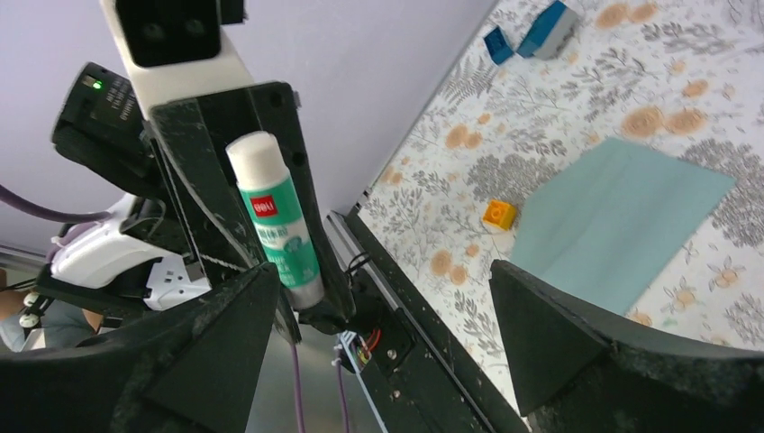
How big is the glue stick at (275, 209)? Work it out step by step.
Real size: about 7.4 cm
Opposite edges: (246, 136), (313, 304)
Size in the image = sqrt((313 - 246)^2 + (304 - 136)^2) = 181 px
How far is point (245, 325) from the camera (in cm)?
11.5
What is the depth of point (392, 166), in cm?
76.2
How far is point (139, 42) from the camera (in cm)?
17.6
